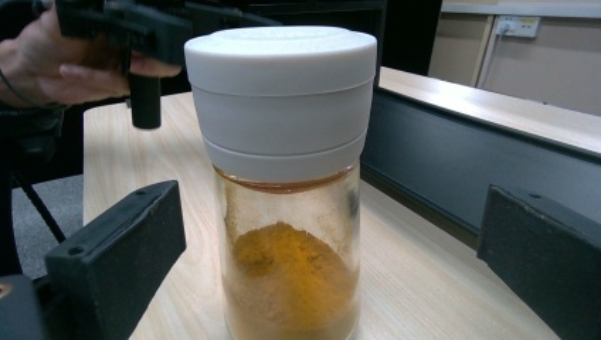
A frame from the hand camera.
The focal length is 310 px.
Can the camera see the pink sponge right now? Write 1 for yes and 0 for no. 0
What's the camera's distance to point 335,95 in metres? 0.088
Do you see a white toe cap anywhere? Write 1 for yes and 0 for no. 0
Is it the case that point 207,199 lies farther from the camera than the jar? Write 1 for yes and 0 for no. 1
